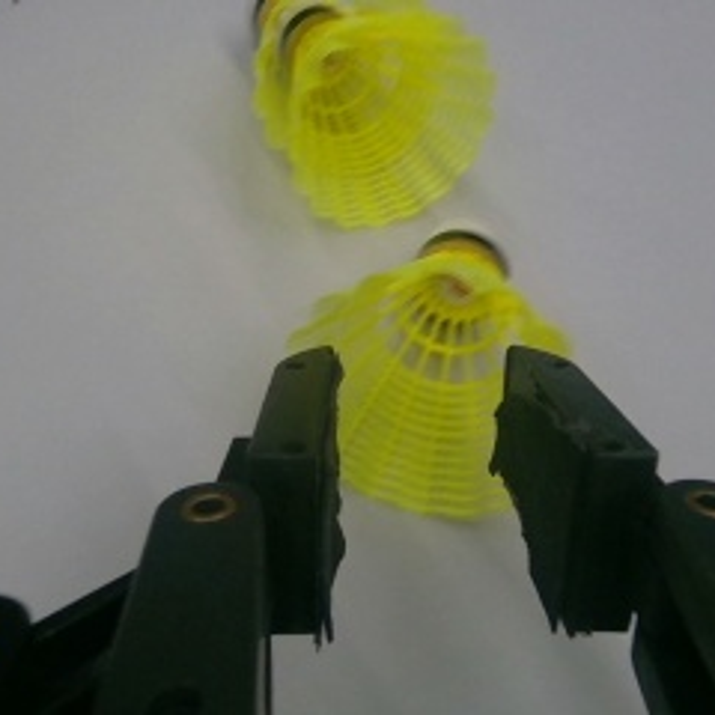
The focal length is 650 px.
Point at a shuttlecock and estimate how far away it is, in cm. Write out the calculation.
Location: (373, 96)
Endpoints: (260, 113), (490, 113)
Size in pixels = 490 - 260 = 230 px
Physical size: about 7.0 cm
Distance from the camera = focal length * physical size / size in pixels = 650 * 7.0 / 230 = 19.8 cm
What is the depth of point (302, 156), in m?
0.20
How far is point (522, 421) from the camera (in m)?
0.09
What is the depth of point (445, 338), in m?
0.17
